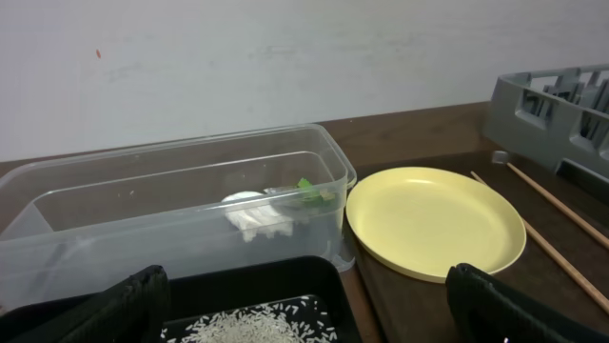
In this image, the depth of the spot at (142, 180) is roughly 34.3 cm.
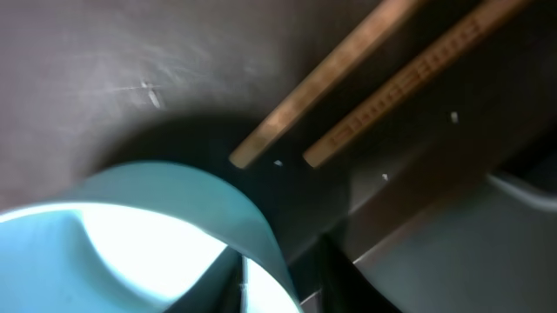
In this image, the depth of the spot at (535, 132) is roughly 10.8 cm.
